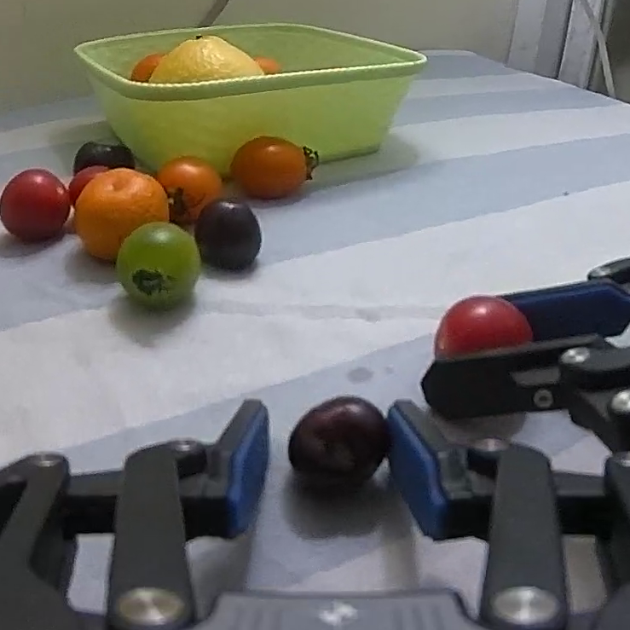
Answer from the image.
### Should the camera pan right to bring the green tomato near (158,258) to the centre of the shot?
No.

### If the robot was trying to centre the green tomato near (158,258), did its aim overshoot to the left?
No.

